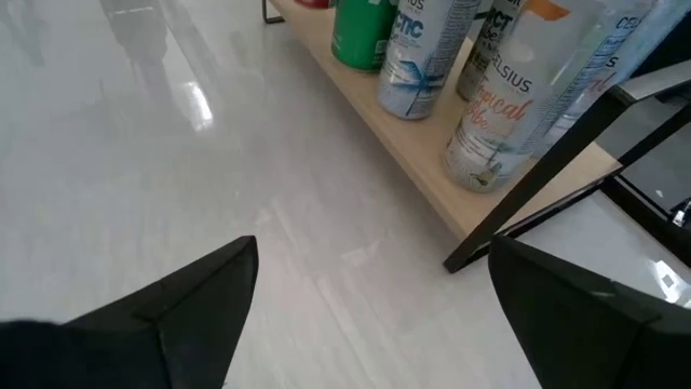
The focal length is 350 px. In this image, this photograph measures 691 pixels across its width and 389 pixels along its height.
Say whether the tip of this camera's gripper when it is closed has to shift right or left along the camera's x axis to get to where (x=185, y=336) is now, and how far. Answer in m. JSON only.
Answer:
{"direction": "left", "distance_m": 0.040}

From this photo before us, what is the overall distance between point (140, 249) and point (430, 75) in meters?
0.26

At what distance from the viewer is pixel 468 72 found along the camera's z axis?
1.106ft

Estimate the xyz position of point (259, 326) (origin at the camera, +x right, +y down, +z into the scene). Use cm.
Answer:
(-5.8, 9.3, 24.0)

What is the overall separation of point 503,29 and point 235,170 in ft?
0.86

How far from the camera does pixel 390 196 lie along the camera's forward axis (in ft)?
1.07

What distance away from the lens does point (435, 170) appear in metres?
0.29

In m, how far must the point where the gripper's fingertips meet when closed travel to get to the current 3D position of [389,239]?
0.19

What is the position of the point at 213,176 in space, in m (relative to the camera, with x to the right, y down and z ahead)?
(-0.117, -0.014, 0.311)

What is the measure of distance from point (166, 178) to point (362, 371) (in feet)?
0.73

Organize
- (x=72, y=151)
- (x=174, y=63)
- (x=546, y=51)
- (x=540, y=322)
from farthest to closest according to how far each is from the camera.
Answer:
(x=174, y=63) > (x=72, y=151) > (x=546, y=51) > (x=540, y=322)

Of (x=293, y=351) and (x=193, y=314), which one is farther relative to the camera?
(x=293, y=351)

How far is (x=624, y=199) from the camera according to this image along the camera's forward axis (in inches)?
13.92

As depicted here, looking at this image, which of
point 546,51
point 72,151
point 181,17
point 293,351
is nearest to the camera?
point 546,51

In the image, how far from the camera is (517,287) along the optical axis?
9.2 centimetres

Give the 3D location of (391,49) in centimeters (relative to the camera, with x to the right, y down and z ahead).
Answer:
(3.9, -11.7, 28.6)

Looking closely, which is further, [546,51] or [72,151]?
[72,151]

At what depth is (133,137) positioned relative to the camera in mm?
326

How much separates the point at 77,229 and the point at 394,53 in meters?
0.28

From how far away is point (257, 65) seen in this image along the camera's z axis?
16.52 inches

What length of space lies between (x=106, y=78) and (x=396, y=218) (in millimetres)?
341

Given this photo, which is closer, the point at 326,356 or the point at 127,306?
the point at 127,306

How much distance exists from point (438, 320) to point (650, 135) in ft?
0.83

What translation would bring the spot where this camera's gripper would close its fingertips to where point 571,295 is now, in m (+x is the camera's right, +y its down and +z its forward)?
(0.038, 0.004, -0.035)

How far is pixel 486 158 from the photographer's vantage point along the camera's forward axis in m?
0.25

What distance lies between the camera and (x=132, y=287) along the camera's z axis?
9.62 inches

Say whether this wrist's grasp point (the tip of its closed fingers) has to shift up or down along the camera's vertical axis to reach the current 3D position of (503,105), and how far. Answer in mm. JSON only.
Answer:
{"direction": "up", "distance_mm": 72}
